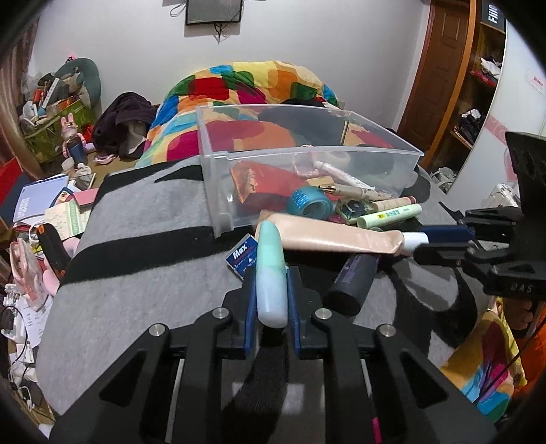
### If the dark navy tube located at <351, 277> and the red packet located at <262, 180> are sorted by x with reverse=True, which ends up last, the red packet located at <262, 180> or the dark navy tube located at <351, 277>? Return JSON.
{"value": "the red packet"}

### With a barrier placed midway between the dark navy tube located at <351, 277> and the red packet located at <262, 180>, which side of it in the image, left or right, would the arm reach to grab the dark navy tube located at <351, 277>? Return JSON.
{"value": "right"}

